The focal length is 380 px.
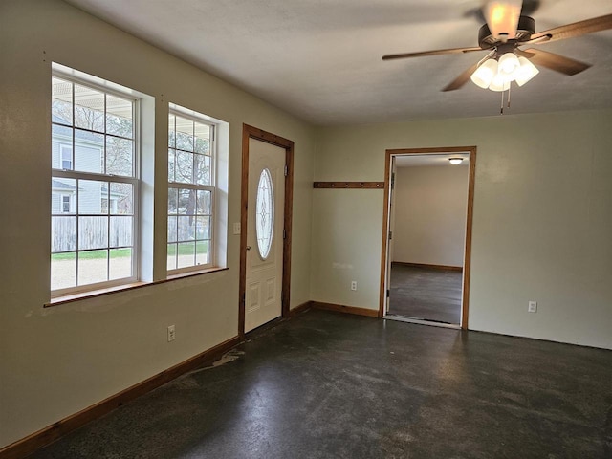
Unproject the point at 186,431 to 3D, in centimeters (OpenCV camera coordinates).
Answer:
(-70, 120, 226)

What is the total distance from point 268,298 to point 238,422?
1996 millimetres

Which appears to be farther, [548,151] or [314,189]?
[314,189]

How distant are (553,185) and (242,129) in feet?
10.7

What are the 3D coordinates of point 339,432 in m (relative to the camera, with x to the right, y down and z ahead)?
(0.20, 1.22, 2.29)

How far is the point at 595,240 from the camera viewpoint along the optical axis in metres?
3.87

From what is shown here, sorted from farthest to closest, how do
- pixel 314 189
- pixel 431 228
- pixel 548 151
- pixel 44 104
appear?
pixel 431 228
pixel 314 189
pixel 548 151
pixel 44 104

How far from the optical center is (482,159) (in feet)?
14.1

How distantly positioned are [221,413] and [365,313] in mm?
2764

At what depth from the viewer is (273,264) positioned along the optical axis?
4391mm

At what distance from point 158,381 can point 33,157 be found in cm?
172

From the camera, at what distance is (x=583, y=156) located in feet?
12.8

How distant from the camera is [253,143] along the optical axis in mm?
3873

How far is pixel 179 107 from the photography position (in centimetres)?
290

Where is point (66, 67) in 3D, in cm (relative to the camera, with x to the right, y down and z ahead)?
(-133, -90, 212)

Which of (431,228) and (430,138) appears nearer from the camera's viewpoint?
(430,138)

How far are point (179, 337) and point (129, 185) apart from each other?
4.00 feet

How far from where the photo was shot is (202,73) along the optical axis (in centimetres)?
305

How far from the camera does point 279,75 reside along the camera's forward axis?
10.2ft

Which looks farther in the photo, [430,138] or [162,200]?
[430,138]

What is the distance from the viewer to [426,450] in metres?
2.15

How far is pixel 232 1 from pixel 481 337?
3.92 metres

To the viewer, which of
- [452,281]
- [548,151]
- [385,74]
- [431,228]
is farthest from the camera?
[431,228]
